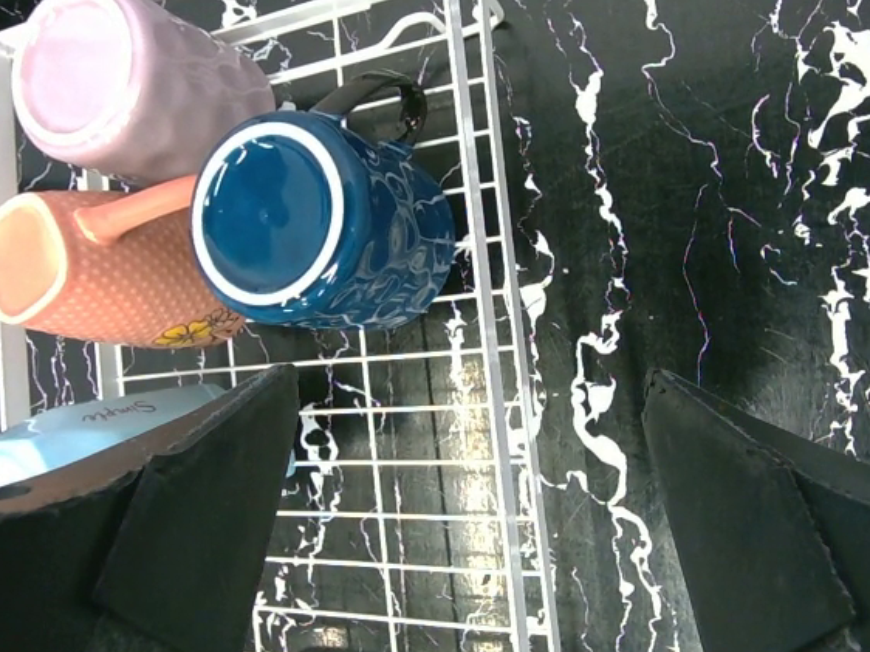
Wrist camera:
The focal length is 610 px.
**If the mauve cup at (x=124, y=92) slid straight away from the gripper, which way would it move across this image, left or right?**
left

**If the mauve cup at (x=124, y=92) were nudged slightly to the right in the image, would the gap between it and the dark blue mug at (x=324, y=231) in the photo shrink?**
yes

